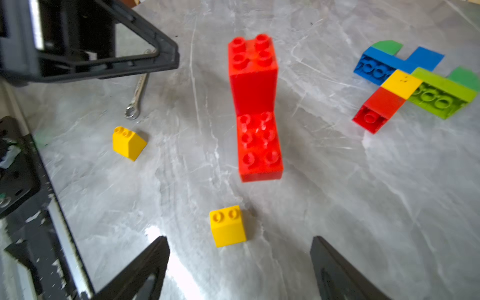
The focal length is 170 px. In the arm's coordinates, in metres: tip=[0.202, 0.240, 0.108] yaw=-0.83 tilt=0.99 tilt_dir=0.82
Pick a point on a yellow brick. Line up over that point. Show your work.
Yellow brick: pixel (227, 228)
Spot straight below the gripper: (251, 249)
Error right in the image ~ -0.021 m
Error up in the image ~ 0.017 m
Image right, in the arm's axes = (cos(yaw), sin(yaw)) = (cos(-0.83), sin(-0.83)) = (0.675, -0.738)
Image up, in the arm's axes = (-sin(yaw), cos(yaw)) = (0.738, 0.675)
Move = error right * image right + error up * image up = -0.021 * (0.675, -0.738) + 0.017 * (0.738, 0.675) = (-0.002, 0.027) m
Target = tip + move = (0.202, 0.240) + (-0.002, 0.027) = (0.200, 0.267) m
Length of the move = sqrt((-0.002)**2 + 0.027**2) = 0.027 m
Lined up to begin with (within 0.02 m)? 0.027 >= 0.02, so no
